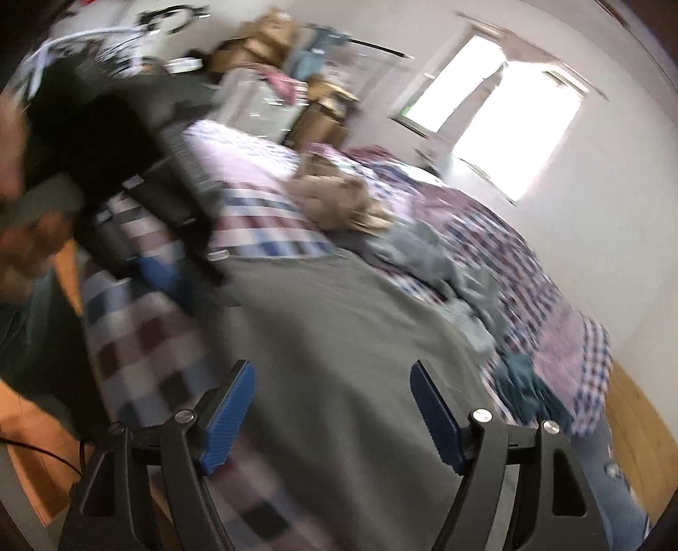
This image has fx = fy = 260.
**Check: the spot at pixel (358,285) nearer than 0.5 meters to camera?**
yes

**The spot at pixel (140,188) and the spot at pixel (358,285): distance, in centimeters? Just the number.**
22.6

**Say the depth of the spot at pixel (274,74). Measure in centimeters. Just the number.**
93.2

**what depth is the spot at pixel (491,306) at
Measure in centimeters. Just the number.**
63.6

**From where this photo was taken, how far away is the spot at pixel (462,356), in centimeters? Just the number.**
30.8

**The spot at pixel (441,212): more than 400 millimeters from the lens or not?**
yes

